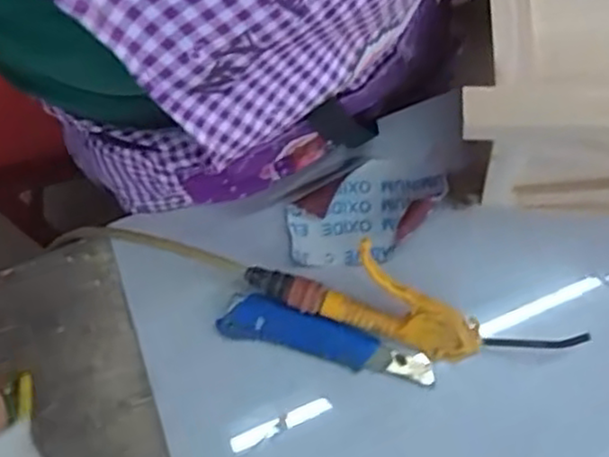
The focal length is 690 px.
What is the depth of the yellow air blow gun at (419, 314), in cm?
53.8
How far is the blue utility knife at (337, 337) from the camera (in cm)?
55.8
